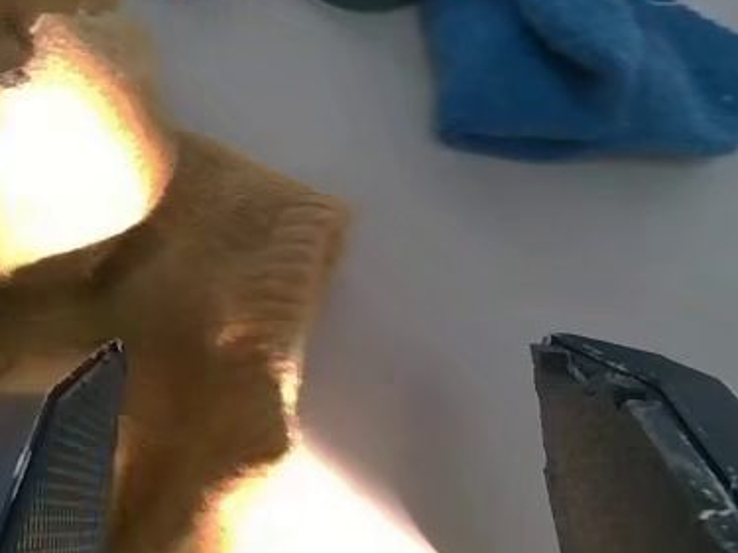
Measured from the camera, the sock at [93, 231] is 10.2cm away.
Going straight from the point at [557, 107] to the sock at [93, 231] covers 12.0cm.
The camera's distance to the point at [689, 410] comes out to 7.8cm.
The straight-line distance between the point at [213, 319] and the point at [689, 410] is 6.8cm.
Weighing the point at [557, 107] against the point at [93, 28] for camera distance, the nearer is the point at [93, 28].
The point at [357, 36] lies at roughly 21.1cm from the camera.
